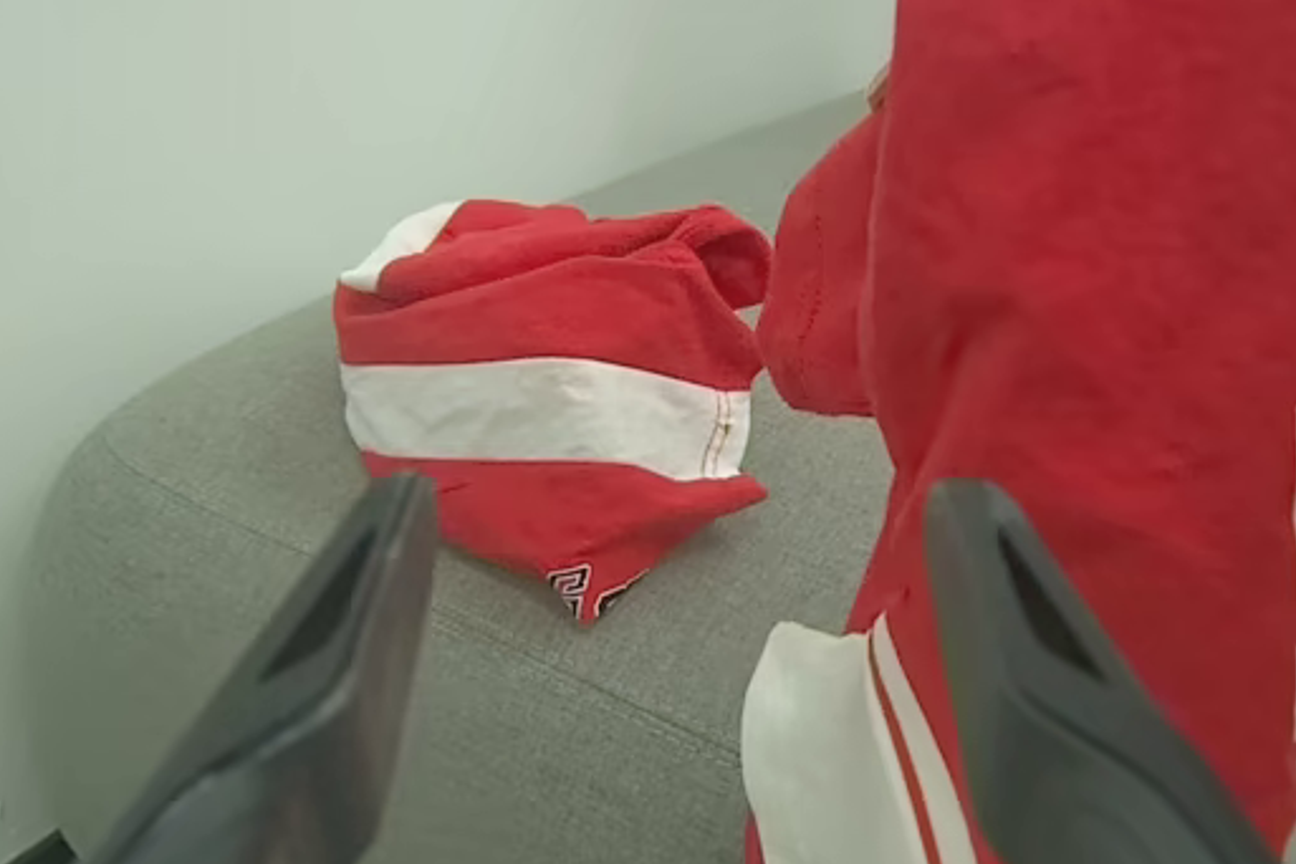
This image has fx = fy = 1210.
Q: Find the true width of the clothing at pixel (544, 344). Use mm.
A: I'd put it at 161 millimetres.
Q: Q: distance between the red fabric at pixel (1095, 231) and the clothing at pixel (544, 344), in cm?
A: ~27.4 centimetres
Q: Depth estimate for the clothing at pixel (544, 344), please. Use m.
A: 0.448 metres or so.
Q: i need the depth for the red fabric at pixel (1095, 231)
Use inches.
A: I'd estimate 8.0 inches.
